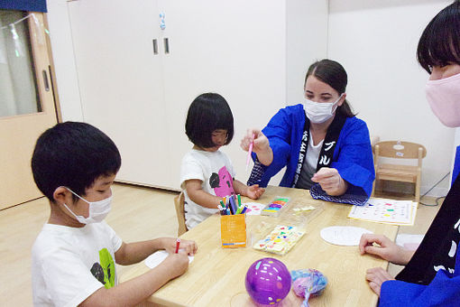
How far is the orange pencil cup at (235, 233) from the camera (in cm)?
101.7
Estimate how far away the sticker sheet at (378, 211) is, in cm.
125.9
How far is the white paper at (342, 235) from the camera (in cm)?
108.8
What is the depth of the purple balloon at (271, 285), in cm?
75.8
